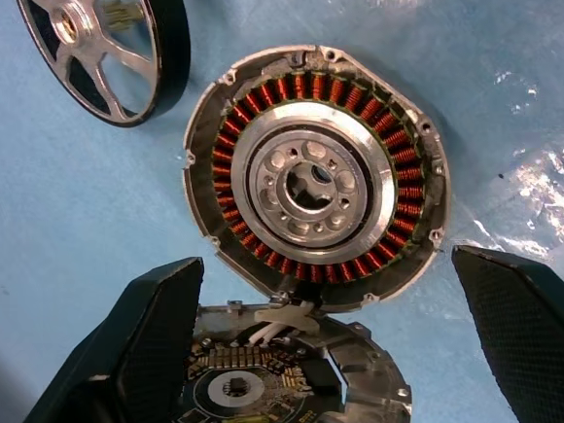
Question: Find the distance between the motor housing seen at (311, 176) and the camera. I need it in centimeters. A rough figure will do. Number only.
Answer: 13

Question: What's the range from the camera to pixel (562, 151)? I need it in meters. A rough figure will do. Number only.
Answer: 0.12

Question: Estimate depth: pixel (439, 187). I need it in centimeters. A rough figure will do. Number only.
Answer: 12

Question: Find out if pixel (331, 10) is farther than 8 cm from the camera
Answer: Yep.

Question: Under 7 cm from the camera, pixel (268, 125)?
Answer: Nope.

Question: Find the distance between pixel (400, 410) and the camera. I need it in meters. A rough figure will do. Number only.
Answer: 0.10

